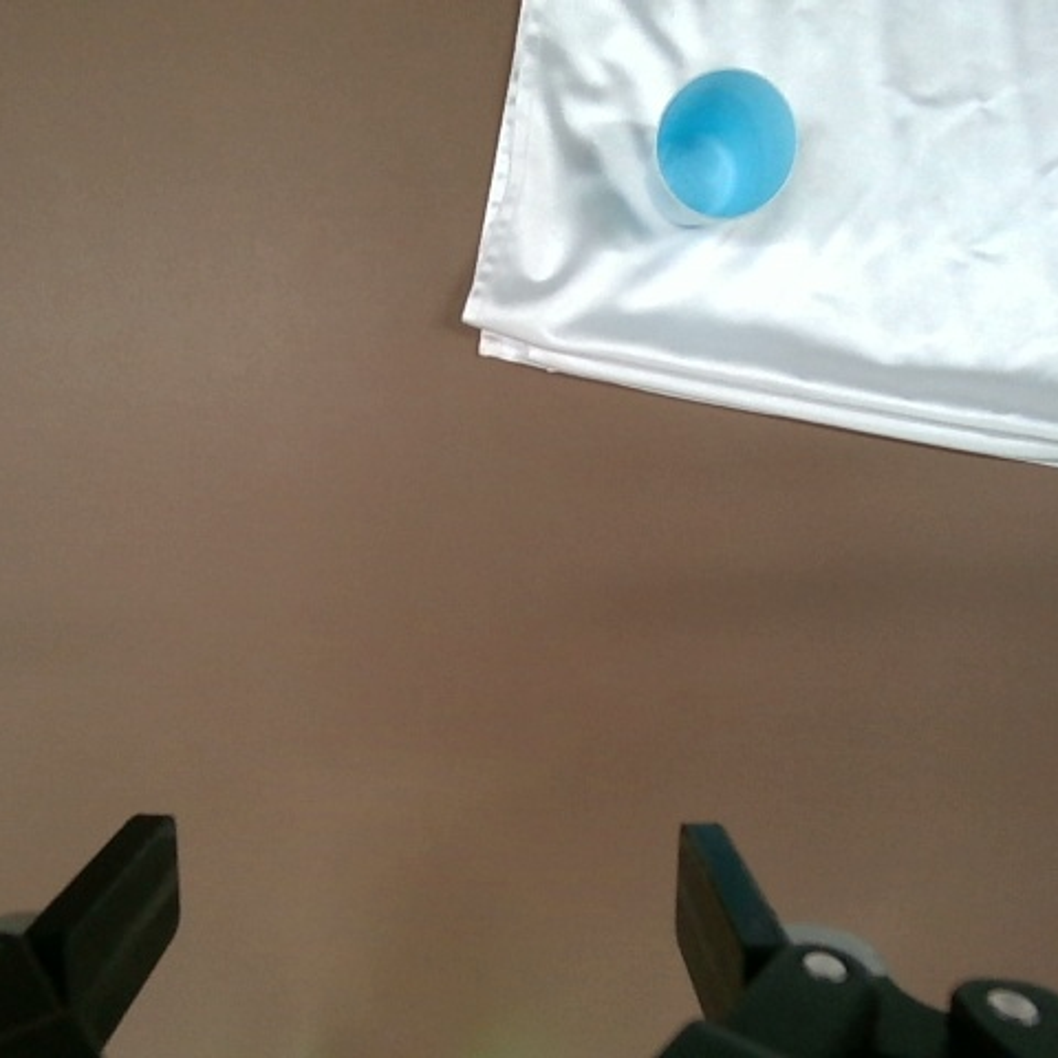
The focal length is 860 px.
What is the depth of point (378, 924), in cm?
63.6
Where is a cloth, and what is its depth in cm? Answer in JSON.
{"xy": [957, 281], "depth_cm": 53.9}
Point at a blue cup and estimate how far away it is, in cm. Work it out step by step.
Pixel: (728, 142)
Opposite edges: (713, 74), (739, 215)
Apparent span = sqrt((739 - 713)^2 + (215 - 74)^2) = 143 px
Real span ≈ 7.9 cm
Depth = focal length * real span / apparent span = 860 * 7.9 / 143 = 47.5 cm
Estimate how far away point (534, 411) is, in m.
0.56
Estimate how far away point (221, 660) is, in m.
0.60
